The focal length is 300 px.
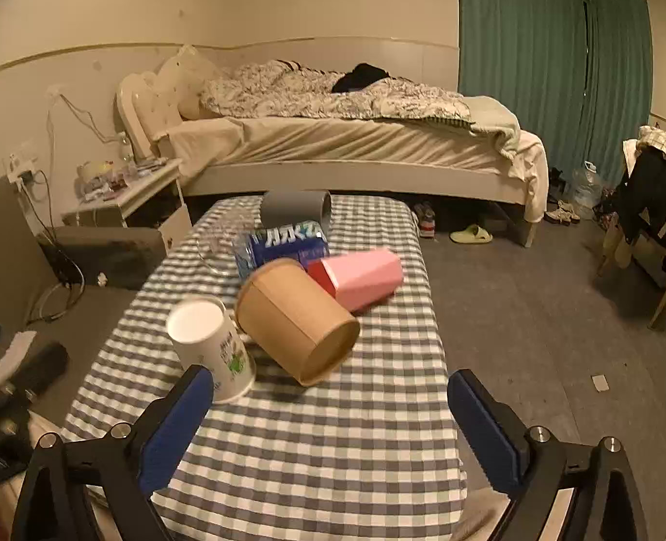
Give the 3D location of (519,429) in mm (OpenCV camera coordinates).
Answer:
(53, 44, 63)

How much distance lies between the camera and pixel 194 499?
165mm

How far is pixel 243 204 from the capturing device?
583 millimetres

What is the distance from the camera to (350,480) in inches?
7.38

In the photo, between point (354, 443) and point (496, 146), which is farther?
point (496, 146)

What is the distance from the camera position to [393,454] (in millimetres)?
203

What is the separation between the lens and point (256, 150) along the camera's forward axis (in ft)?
4.11

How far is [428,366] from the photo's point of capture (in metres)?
0.27

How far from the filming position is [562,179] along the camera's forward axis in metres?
2.33

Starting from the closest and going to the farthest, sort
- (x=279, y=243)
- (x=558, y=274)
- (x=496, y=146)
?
(x=279, y=243) → (x=496, y=146) → (x=558, y=274)

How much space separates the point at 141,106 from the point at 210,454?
63.30 inches

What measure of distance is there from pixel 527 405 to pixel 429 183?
3.262 ft

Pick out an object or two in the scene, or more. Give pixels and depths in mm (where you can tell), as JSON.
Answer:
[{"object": "clear glass", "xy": [220, 246]}, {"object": "pink cup", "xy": [361, 275], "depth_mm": 307}, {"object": "brown paper tub", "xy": [295, 321], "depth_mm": 231}, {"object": "water bottle", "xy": [283, 248]}, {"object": "white paper cup", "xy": [213, 352], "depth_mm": 217}]

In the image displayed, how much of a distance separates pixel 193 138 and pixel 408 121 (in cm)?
99.9

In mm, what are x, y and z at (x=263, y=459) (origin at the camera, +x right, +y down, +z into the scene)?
(-56, 151, 201)

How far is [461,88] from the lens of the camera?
7.359 feet

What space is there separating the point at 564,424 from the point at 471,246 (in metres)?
0.99

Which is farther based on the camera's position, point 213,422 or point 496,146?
point 496,146
